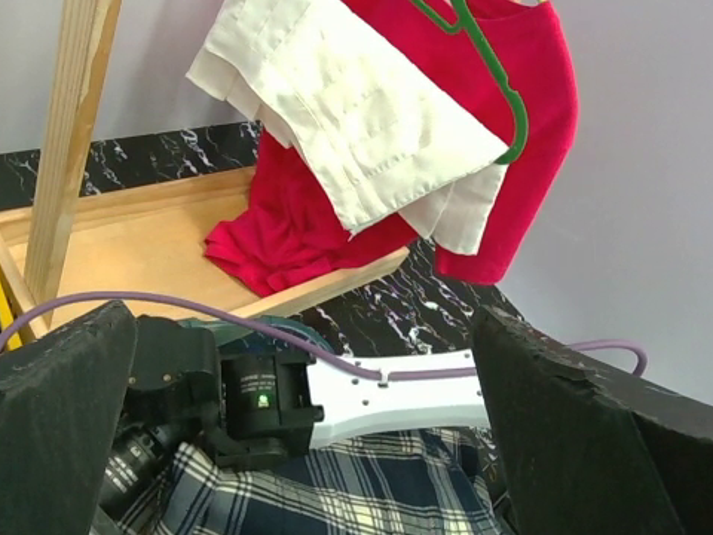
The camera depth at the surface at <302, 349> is 0.472 m.
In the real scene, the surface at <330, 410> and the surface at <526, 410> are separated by 0.337 m, point to point.
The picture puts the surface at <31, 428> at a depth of 0.089 m.
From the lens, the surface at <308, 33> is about 0.619 m away.
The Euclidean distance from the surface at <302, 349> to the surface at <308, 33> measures 0.354 m.
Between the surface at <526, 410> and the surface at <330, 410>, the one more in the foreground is the surface at <526, 410>.
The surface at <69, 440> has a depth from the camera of 0.104 m.
